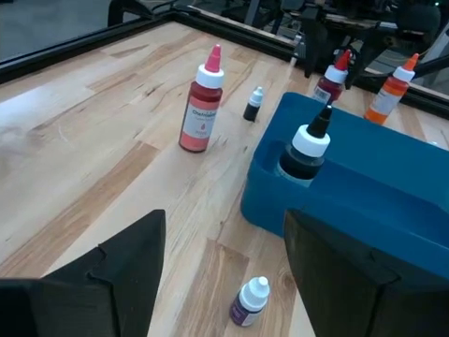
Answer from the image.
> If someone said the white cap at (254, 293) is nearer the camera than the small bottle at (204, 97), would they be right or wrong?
right
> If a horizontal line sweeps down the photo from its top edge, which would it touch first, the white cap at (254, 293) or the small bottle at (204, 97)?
the small bottle
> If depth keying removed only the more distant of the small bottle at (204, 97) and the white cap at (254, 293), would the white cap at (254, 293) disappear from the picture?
no
